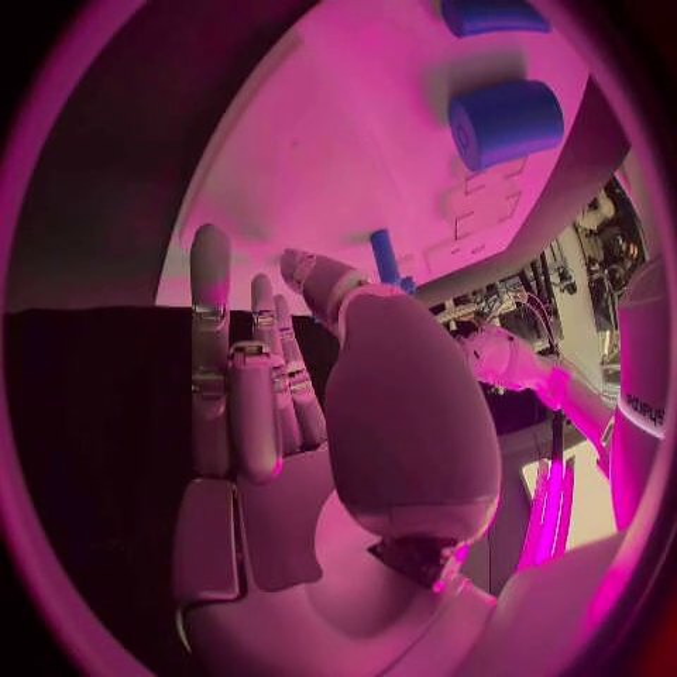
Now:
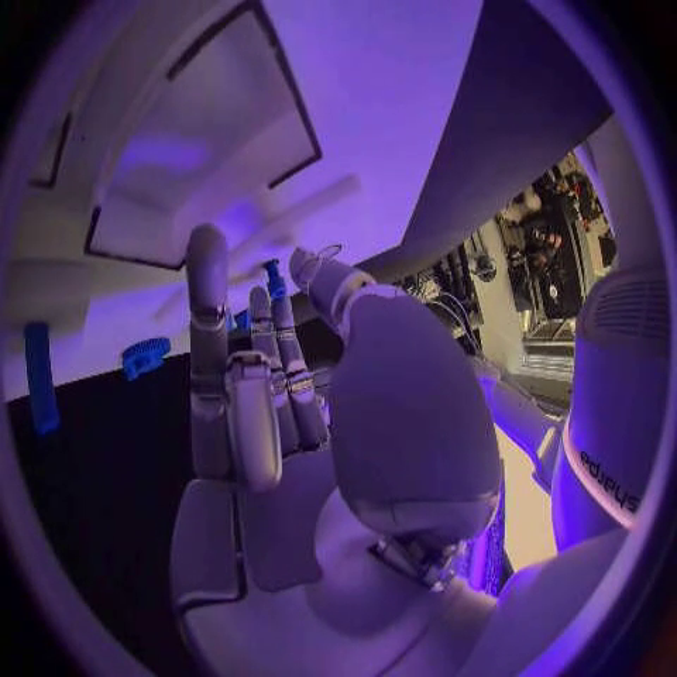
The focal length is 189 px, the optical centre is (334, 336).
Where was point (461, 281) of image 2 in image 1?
[543, 287]
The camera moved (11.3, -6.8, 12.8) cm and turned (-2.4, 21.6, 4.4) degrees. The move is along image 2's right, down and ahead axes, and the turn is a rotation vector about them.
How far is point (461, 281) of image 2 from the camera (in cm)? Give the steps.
Match in image 1: (543, 287)
Lens distortion: too large to triangulate
Estimated depth ≈ 55.3 cm
